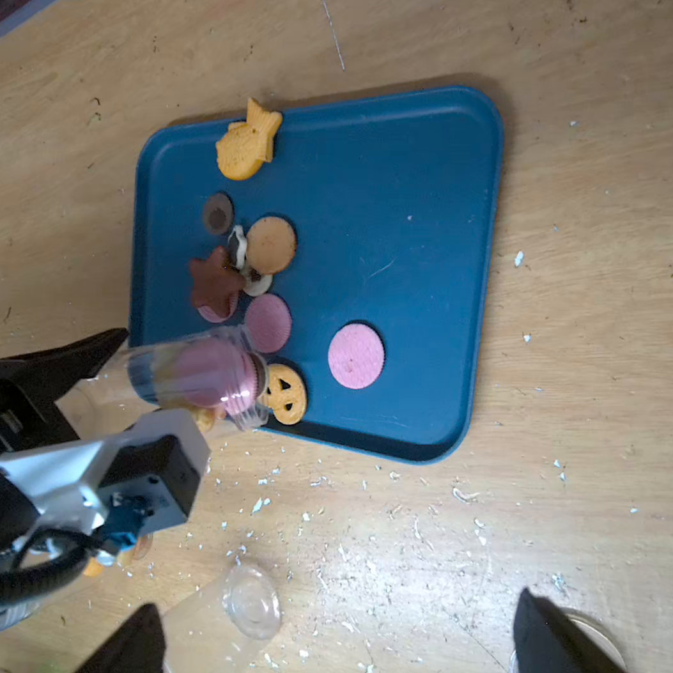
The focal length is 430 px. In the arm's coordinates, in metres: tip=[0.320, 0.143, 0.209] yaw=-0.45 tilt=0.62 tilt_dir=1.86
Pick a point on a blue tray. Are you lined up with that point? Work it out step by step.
Blue tray: at (380, 179)
Spot straight below the gripper: (473, 459)
Offset right in the image: about -0.062 m
Offset up in the image: about 0.173 m
Image right, in the arm's axes = (cos(yaw), sin(yaw)) = (cos(-0.45), sin(-0.45)) = (0.900, -0.435)
Image up, in the arm's axes = (-sin(yaw), cos(yaw)) = (0.435, 0.900)
Move = offset right * image right + offset up * image up = -0.062 * (0.900, -0.435) + 0.173 * (0.435, 0.900) = (0.019, 0.183) m
New position = tip + move = (0.320, 0.143) + (0.019, 0.183) = (0.339, 0.326) m
Distance to move = sqrt(0.019^2 + 0.183^2) = 0.184 m
Lined up (within 0.02 m)? 0.184 >= 0.02, so no
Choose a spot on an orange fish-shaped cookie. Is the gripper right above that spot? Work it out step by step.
Orange fish-shaped cookie: at (244, 147)
Spot straight below the gripper: (473, 459)
Offset right in the image: about -0.163 m
Offset up in the image: about 0.207 m
Image right, in the arm's axes = (cos(yaw), sin(yaw)) = (cos(-0.45), sin(-0.45)) = (0.900, -0.435)
Image up, in the arm's axes = (-sin(yaw), cos(yaw)) = (0.435, 0.900)
Move = offset right * image right + offset up * image up = -0.163 * (0.900, -0.435) + 0.207 * (0.435, 0.900) = (-0.057, 0.257) m
New position = tip + move = (0.320, 0.143) + (-0.057, 0.257) = (0.263, 0.400) m
Distance to move = sqrt((-0.057)^2 + 0.257^2) = 0.263 m
Lined up (within 0.02 m)? 0.263 >= 0.02, so no
